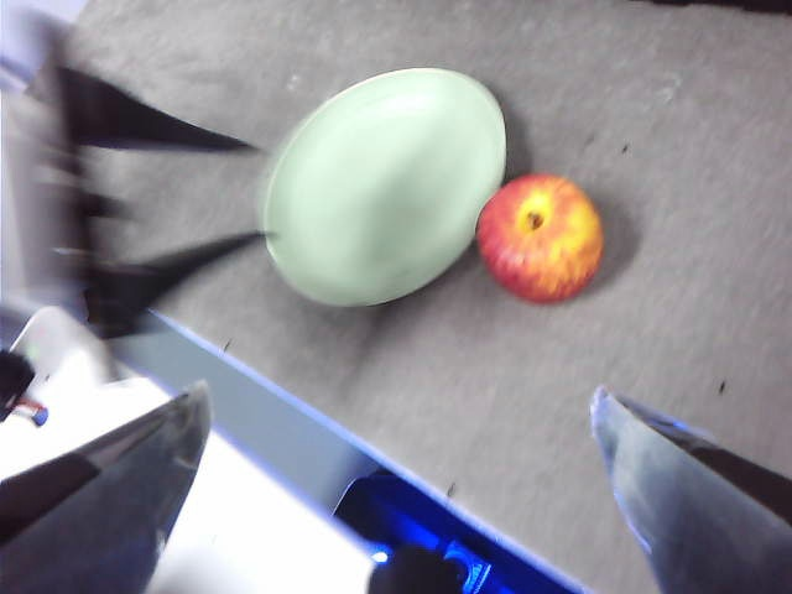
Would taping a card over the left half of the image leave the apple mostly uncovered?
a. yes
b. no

a

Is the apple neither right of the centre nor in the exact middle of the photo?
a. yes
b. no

b

